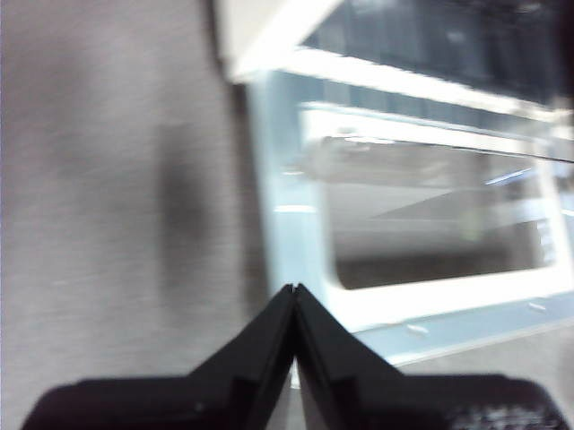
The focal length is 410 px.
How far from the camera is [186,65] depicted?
9.61 inches

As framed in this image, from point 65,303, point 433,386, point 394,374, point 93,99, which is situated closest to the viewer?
point 433,386

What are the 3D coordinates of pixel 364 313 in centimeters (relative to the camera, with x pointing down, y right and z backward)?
(5.2, 3.7, -21.5)

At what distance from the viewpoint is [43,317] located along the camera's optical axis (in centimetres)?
19.0

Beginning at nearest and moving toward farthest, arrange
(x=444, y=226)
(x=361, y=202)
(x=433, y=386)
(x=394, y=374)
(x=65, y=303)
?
(x=433, y=386) < (x=394, y=374) < (x=65, y=303) < (x=361, y=202) < (x=444, y=226)

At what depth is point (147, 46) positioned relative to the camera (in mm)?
235

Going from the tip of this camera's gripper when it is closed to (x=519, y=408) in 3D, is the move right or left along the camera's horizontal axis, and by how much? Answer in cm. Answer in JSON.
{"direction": "right", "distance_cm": 2.8}

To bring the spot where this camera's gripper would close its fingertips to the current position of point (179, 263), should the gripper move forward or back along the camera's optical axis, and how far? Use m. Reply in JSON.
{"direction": "forward", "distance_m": 0.101}

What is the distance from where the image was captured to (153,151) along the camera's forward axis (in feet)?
0.743

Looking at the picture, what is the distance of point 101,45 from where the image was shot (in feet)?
0.729

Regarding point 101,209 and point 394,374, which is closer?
point 394,374

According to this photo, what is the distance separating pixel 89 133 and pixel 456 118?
24.2 cm

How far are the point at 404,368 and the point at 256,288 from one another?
0.415 feet

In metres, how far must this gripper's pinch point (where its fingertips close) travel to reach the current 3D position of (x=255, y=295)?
0.123

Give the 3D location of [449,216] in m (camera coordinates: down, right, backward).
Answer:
(0.001, 0.128, -0.334)

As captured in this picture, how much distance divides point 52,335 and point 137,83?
0.138 meters

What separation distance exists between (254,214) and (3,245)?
126 mm

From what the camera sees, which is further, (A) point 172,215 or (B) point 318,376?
(A) point 172,215

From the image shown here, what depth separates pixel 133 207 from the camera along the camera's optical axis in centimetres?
21.7

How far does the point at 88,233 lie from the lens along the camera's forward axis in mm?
205

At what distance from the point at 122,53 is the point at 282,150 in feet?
0.353

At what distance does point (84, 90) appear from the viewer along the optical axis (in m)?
0.214

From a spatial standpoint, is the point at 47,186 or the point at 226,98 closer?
the point at 47,186

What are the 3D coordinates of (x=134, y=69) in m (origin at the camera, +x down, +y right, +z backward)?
(-0.082, -0.089, -0.229)

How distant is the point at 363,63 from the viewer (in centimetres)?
24.9

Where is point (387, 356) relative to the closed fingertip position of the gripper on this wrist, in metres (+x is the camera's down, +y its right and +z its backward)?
(0.045, 0.049, -0.093)

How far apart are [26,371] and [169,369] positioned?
2.50 inches
